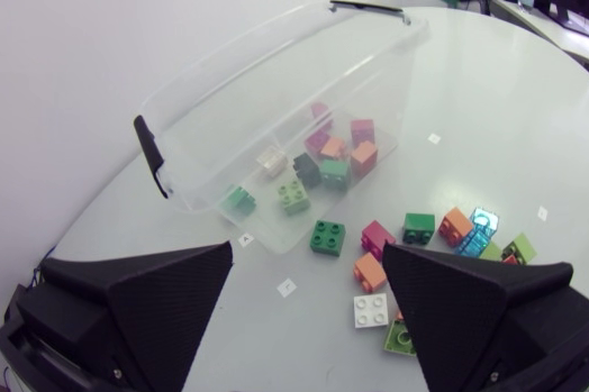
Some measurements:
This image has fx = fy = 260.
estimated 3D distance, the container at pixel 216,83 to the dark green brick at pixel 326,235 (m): 0.218
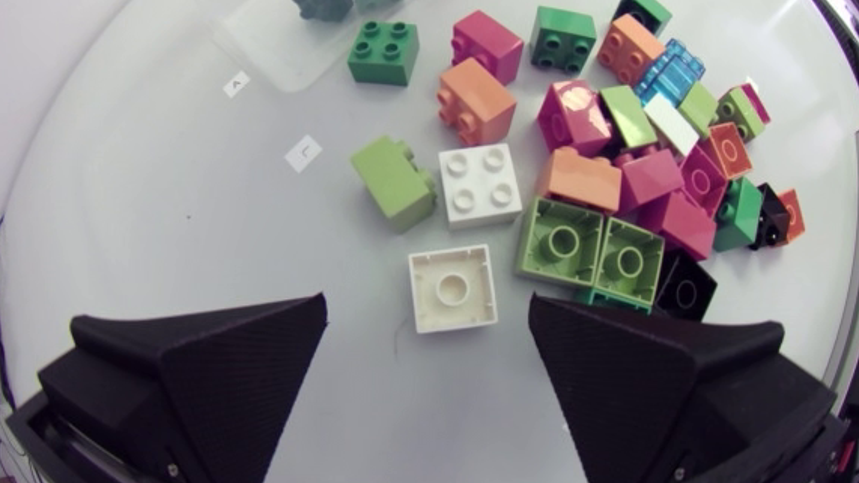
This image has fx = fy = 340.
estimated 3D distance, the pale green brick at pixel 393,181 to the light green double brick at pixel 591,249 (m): 0.086
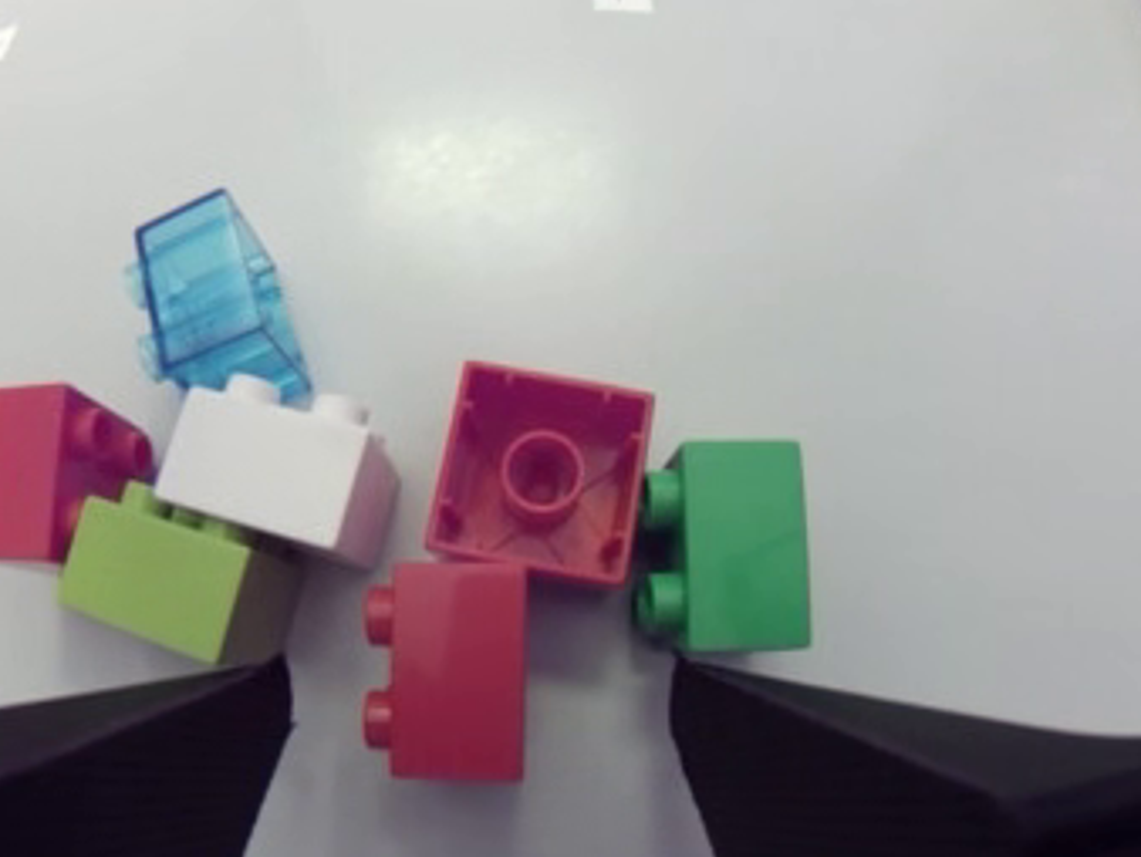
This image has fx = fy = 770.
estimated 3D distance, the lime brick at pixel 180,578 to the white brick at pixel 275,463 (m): 0.023
